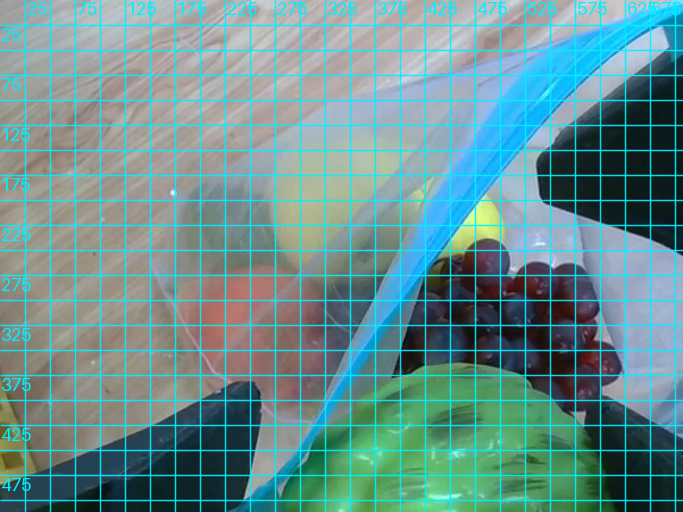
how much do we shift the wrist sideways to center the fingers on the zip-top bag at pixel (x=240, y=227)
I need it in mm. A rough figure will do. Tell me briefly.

Just about 110 mm left.

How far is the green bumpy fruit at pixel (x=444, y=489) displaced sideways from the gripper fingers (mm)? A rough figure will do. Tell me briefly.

Roughly 5 mm right.

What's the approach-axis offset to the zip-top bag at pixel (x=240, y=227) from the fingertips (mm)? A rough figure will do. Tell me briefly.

Around 175 mm to go.

